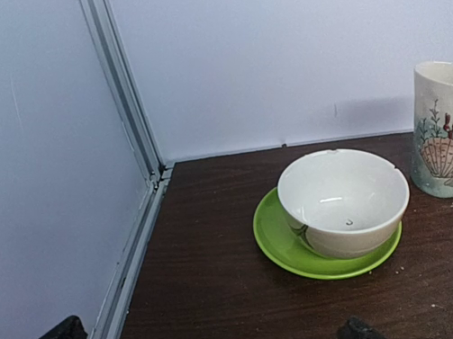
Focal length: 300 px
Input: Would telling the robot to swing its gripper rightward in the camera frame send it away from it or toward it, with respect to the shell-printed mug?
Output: toward it
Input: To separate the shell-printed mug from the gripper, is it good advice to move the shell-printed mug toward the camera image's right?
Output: yes
